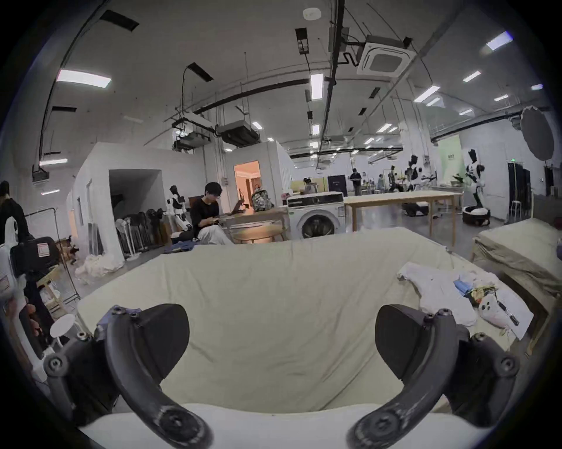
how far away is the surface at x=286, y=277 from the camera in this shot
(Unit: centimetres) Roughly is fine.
70cm.

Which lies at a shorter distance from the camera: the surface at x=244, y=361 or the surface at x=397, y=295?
The surface at x=244, y=361.

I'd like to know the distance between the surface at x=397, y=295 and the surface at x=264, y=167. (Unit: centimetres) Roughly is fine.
665cm.

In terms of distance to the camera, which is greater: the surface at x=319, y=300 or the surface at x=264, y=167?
The surface at x=264, y=167.

